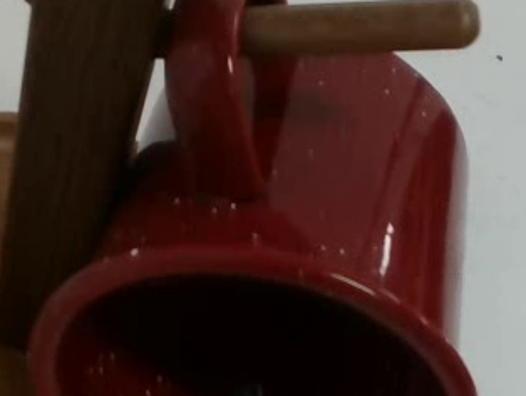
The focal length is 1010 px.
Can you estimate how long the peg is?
approximately 4.5 centimetres

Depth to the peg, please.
approximately 18.6 centimetres

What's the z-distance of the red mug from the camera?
approximately 19.9 centimetres

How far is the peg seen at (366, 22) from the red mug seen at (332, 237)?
approximately 4.1 centimetres

